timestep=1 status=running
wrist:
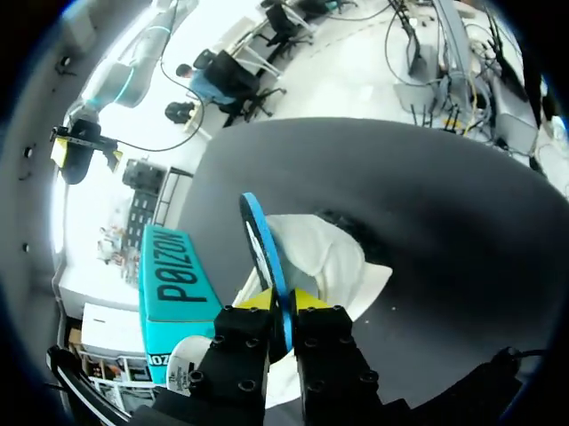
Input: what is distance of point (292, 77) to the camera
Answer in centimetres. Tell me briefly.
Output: Roughly 187 centimeters.
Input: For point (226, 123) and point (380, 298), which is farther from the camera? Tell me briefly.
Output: Point (226, 123), I'd say.
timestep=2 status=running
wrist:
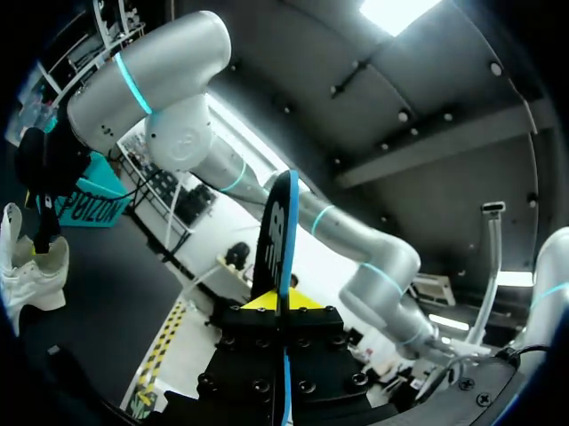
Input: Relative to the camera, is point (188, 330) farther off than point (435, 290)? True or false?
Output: false
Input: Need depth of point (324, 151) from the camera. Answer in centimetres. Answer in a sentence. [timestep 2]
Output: I'd estimate 325 centimeters.
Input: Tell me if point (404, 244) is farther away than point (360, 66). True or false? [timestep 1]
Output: false
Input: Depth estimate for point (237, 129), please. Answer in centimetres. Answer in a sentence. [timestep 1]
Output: The camera is 52 centimeters from point (237, 129).
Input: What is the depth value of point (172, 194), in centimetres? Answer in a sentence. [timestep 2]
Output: I'd say 238 centimeters.
